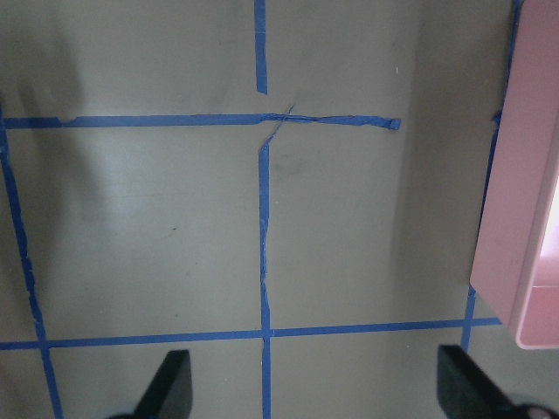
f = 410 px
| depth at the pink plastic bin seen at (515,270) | 367 millimeters. |
